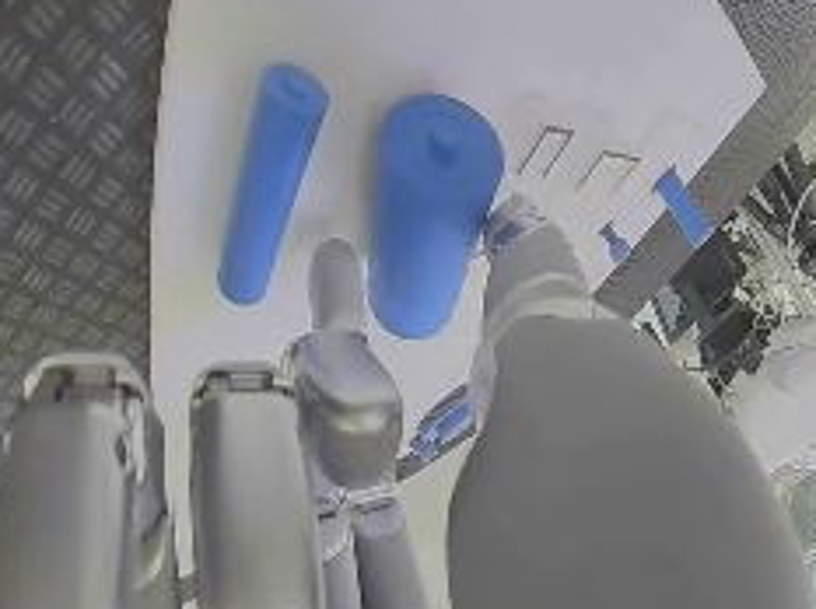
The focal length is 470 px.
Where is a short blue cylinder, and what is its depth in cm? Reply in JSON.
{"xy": [288, 103], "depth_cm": 8.5}
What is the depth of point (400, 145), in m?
0.113
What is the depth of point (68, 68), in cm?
6.4
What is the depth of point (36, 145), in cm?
6.9
